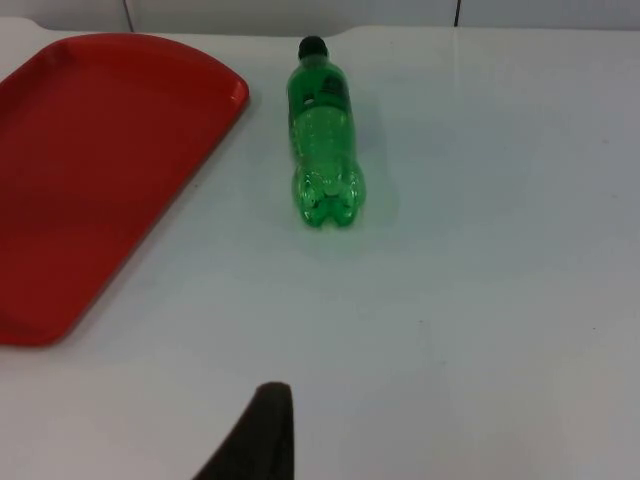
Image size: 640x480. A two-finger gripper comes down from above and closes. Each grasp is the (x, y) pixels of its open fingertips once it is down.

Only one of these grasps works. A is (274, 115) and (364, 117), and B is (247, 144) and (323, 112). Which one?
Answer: A

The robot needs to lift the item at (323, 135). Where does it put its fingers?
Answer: [[277, 120], [361, 113]]

